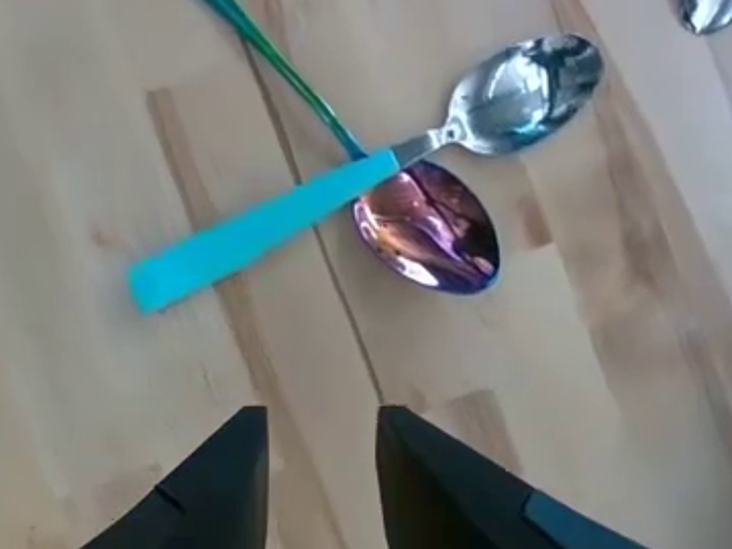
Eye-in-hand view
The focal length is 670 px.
After flipping this image so left swaps with right, is the teal handle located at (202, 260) on the left or right?
[A] right [B] left
[A] right
If the camera rolled a full turn around its lens axis, which side of the image would the teal handle be on, right or left?
[A] right [B] left
[B] left
